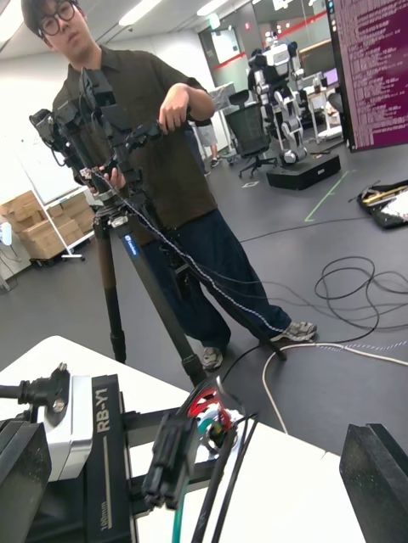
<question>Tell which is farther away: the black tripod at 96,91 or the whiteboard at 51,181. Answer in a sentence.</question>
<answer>The whiteboard, it's more distant.</answer>
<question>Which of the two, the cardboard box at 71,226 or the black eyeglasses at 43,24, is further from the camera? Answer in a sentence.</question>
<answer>The cardboard box is the more distant one.</answer>
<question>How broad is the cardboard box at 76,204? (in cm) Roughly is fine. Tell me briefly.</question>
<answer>Probably around 23 cm.</answer>
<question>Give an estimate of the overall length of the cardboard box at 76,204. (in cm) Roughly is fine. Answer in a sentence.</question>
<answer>I'd say 35 cm.</answer>
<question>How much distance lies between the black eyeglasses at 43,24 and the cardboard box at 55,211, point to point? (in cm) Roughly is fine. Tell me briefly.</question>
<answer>roughly 364 cm</answer>
